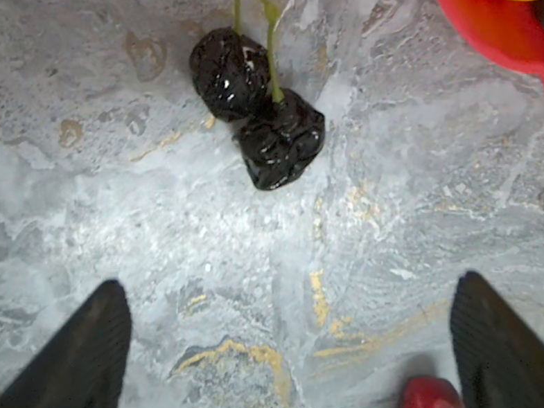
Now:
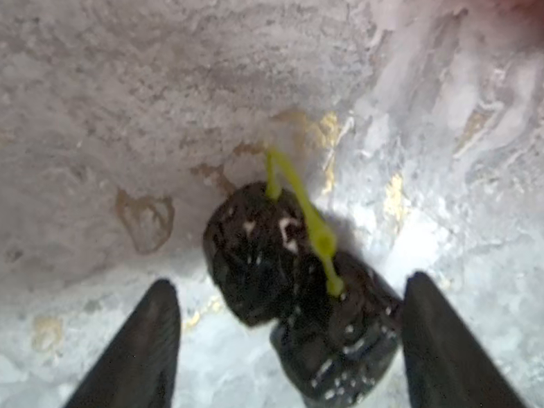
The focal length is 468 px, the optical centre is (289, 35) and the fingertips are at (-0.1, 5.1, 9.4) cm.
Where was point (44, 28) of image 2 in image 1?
out of view
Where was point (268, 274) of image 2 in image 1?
[233, 86]
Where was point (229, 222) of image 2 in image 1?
[208, 43]
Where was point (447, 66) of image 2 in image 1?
out of view
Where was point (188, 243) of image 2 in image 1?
[175, 77]
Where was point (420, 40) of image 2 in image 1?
out of view
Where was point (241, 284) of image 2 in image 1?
[215, 84]
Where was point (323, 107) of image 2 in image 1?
out of view
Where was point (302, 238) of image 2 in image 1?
[257, 62]
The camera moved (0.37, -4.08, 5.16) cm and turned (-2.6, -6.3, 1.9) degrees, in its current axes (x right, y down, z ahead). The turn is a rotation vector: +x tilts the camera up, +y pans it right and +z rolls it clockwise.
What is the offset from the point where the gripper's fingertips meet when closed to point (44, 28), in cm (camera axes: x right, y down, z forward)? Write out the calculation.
Same point in image 1: out of view, so can't triangulate
Depth ~ 10.2 cm
Right of the camera = (x - centre x) * depth / focal length = (44 - 289) * 10.2 / 468 = -5.3 cm
Down from the camera = (y - centre y) * depth / focal length = (28 - 35) * 10.2 / 468 = -0.2 cm
Offset = (right, down, depth) - fingertips = (-5.3, -0.2, 10.2) - (-0.1, 5.1, 9.4) = (-5.2, -5.3, 0.8) cm
Between the fingers? no
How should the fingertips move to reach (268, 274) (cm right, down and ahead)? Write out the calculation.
Same point in image 1: (233, 86)
Lens distortion: small
Without the rotation = (233, 86) rotated by (2.6, 6.3, -1.9) degrees = (286, 65)
Disparity in y = 65 - 274 = -209 px
Pixels from centre = 65 - 35 = 30 px
Depth = (focal length * move down - pixels from centre * move ahead) / disparity = (468 * (-4.08) - 30 * 5.16) / (-209) = (-1909.44 - 154.8) / (-209) = -2064.24 / (-209) = 9.9 cm
Right of the camera ~ -0.4 cm
Down from the camera ~ 4.7 cm
Offset = (right, down, depth) - fingertips = (-0.4, 4.7, 9.9) - (-0.1, 5.1, 9.4) = (-0.3, -0.4, 0.5) cm
Between the fingers? maybe
